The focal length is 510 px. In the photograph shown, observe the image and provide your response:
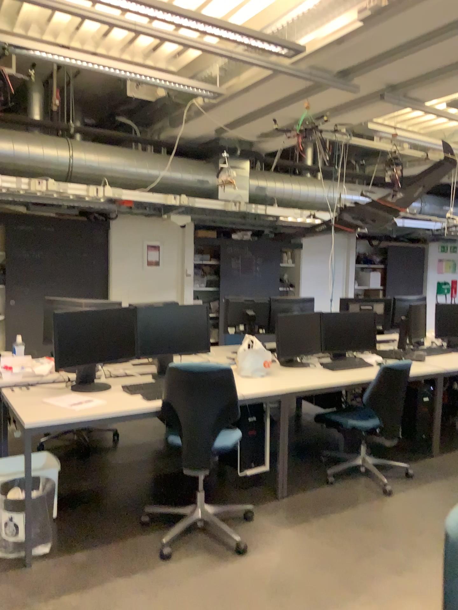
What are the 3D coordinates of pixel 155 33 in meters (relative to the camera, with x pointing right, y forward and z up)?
(-0.43, 2.90, 1.54)

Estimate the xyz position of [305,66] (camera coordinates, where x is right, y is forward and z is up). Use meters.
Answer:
(0.48, 3.24, 1.51)

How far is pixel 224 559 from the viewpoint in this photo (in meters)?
2.61

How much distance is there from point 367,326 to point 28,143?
340 centimetres

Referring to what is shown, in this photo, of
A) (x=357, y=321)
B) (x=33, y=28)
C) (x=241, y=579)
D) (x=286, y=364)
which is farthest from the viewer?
(x=357, y=321)

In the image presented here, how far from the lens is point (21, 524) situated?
2.62 metres

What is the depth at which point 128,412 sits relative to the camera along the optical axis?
2.75 m

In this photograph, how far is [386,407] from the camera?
357 cm

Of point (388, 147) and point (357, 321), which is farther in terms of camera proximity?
point (357, 321)

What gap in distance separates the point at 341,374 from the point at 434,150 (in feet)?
5.88

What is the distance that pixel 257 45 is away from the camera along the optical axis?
117 inches

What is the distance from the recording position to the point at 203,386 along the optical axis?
265 cm

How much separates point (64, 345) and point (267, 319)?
2.26 m

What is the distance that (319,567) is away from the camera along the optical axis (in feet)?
8.44

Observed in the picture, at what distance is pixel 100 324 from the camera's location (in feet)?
10.5

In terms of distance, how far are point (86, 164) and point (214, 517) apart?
3245mm

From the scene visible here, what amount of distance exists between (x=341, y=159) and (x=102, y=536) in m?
3.20

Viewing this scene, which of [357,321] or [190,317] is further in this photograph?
[357,321]

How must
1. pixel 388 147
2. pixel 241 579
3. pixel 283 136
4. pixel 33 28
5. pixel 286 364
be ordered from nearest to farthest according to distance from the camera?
pixel 241 579 → pixel 33 28 → pixel 388 147 → pixel 286 364 → pixel 283 136

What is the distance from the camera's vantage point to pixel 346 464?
149 inches

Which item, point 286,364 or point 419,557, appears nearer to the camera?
point 419,557

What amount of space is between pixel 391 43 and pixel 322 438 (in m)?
3.09

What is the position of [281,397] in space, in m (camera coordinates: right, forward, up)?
(0.34, 3.39, -0.63)
